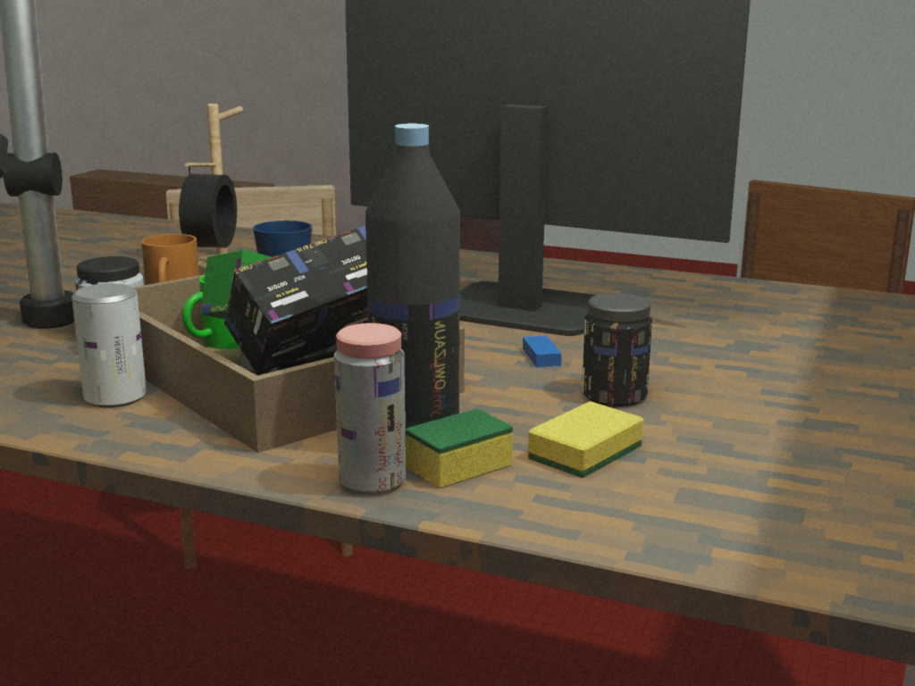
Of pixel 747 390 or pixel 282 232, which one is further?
pixel 282 232

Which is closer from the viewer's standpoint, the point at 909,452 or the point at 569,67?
the point at 909,452

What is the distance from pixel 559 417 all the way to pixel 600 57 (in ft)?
1.726

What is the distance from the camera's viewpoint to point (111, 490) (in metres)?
1.039

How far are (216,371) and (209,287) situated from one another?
0.150m

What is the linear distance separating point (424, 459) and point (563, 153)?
0.576 metres

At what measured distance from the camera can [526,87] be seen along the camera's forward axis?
141.3 cm

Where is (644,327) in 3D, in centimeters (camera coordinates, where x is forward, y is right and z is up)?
(114.9, 19.7, 1.6)

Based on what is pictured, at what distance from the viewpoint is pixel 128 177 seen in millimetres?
3190

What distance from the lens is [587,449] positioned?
39.43 inches

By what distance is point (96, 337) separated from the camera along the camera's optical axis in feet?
3.731

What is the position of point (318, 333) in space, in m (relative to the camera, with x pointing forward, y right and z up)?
(1.126, -0.144, 0.010)

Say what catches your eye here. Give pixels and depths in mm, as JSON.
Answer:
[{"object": "box", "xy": [298, 300], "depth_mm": 1075}, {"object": "sponge", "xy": [458, 447], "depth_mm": 986}]

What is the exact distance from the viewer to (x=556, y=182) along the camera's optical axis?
1433mm

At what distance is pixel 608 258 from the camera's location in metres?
5.532

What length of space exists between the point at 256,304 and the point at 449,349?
0.645ft

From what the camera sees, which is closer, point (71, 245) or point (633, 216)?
point (633, 216)

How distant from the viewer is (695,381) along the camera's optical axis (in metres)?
1.248
